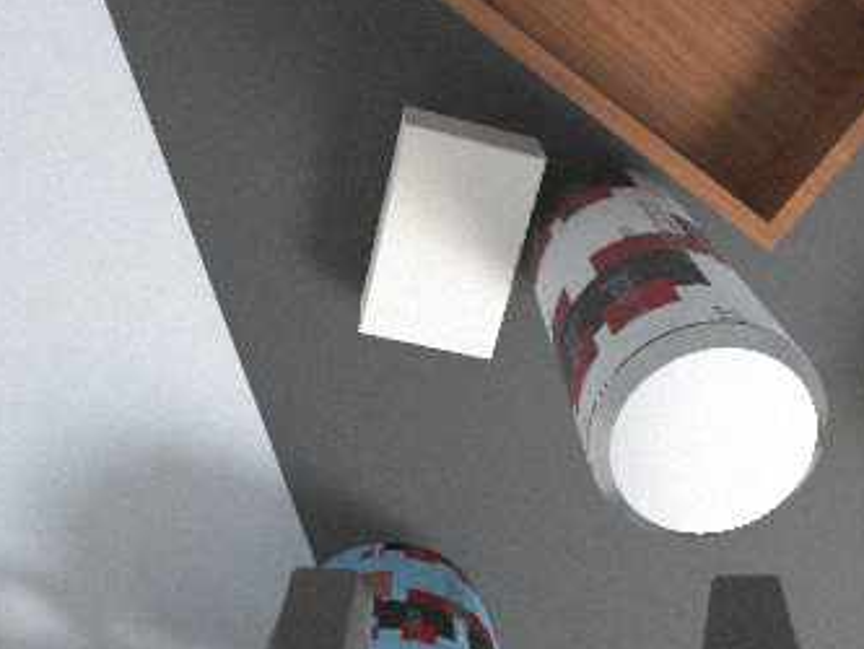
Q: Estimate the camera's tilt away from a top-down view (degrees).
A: 23°
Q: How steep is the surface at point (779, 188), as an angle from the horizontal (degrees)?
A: 89°
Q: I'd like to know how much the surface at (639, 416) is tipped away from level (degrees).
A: 0°
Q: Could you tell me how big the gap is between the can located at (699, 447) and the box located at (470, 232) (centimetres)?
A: 0.5 cm
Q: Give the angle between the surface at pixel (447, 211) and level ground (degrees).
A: 0°
